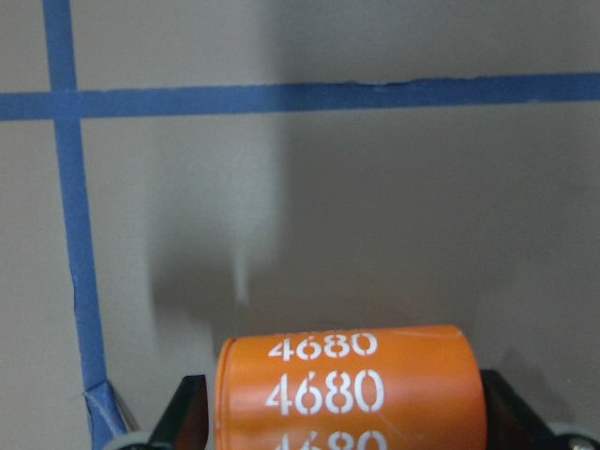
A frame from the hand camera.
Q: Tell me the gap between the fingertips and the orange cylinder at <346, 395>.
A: Estimated at 3.6cm.
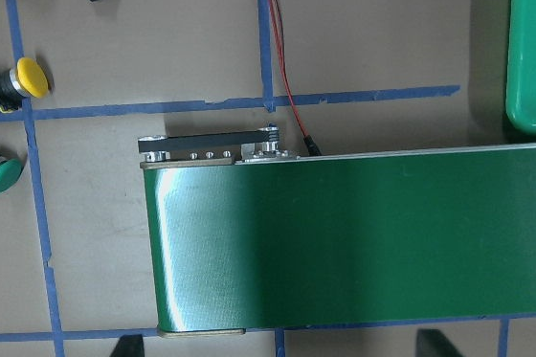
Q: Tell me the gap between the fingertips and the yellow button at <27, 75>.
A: Estimated at 36.0cm.
